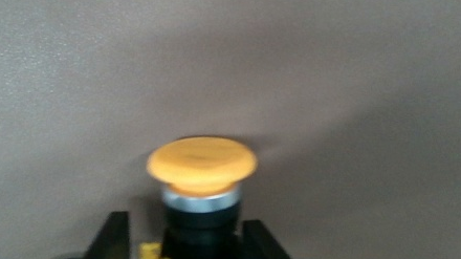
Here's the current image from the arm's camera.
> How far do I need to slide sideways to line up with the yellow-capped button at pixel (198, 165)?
0.4 cm right
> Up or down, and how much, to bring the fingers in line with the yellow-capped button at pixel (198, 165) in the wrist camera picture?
3.3 cm up
